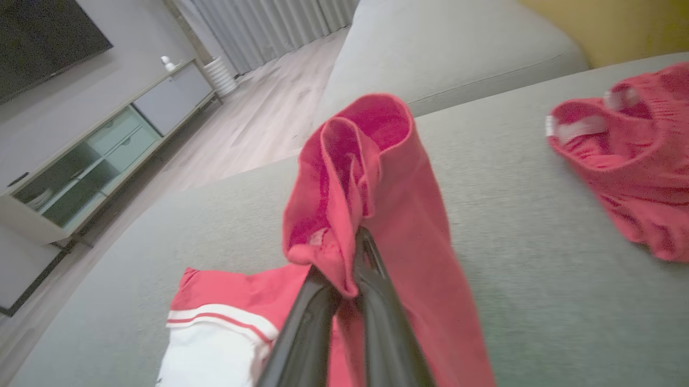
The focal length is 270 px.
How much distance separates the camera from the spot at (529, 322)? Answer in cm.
16.2
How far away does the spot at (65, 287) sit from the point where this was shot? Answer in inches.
55.6
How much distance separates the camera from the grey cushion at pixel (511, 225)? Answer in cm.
20.6
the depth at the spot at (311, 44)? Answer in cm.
320.5
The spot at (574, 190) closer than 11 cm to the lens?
Nope
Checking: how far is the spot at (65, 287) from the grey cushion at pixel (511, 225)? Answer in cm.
212.4
